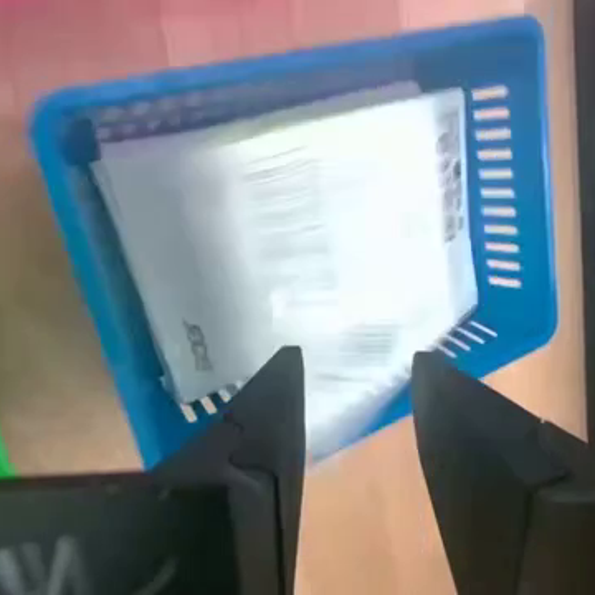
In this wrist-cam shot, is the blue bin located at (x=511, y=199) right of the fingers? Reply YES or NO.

YES

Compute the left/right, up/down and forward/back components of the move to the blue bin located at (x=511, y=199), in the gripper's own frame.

right 6.1 centimeters, then up 2.0 centimeters, then forward 10.3 centimeters

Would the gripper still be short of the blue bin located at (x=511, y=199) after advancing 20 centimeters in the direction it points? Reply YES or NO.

NO

